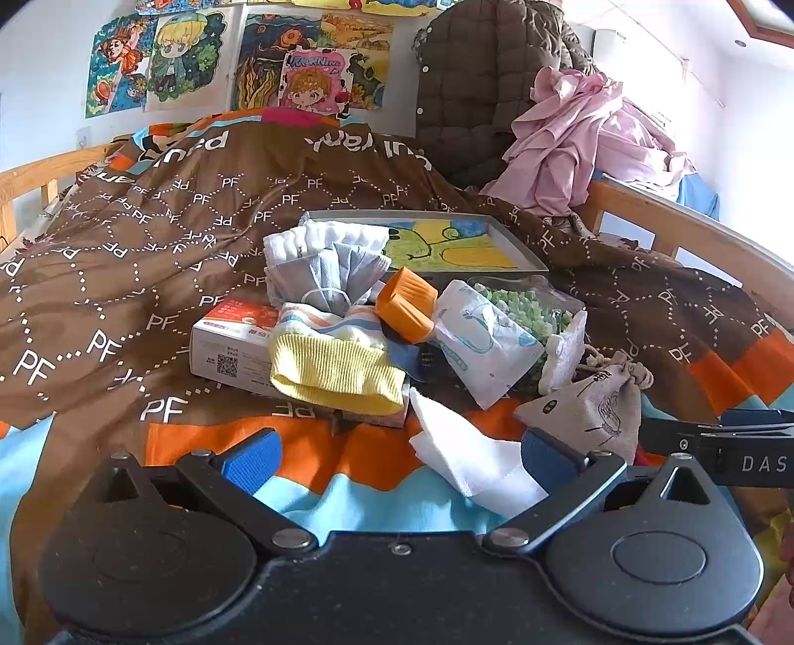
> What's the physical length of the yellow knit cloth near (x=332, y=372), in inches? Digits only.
3.8
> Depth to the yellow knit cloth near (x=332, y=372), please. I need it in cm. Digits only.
25.9
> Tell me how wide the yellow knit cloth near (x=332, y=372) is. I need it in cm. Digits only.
5.0
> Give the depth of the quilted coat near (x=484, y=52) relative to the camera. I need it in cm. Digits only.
76.4
